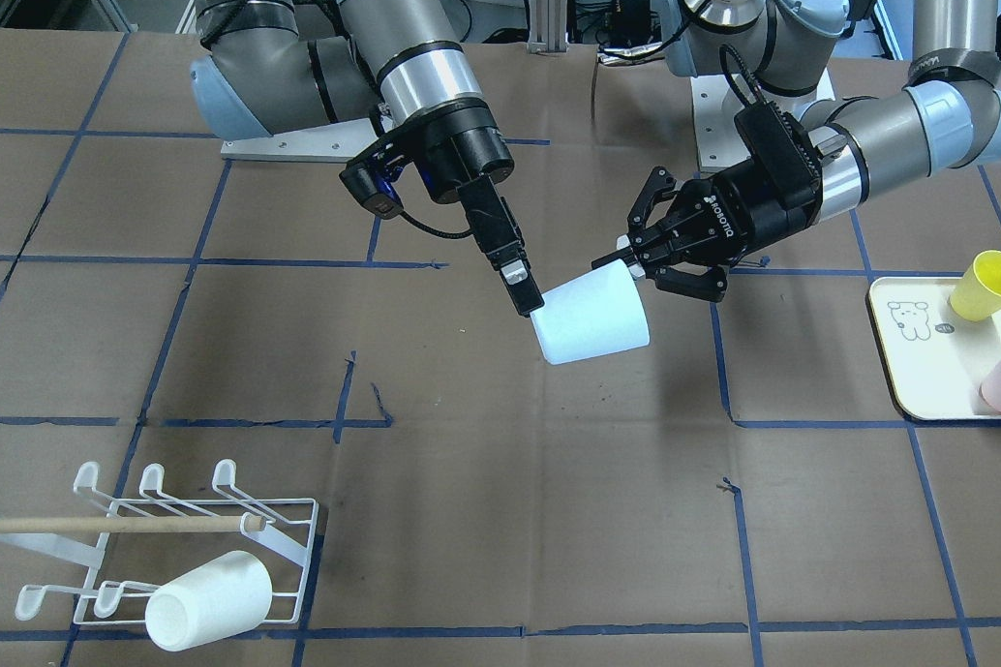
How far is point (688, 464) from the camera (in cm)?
83.5
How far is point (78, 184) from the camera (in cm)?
100.4
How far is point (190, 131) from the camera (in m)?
1.07
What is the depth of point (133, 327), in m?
0.90
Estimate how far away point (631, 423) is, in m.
0.86
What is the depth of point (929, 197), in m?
1.08
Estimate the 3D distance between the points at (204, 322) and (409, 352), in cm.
28.0
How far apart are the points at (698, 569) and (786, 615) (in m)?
0.11
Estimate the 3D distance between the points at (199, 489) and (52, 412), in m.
0.23
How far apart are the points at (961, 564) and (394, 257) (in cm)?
83.1
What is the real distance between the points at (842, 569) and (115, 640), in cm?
79.7
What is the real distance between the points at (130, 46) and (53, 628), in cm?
93.4
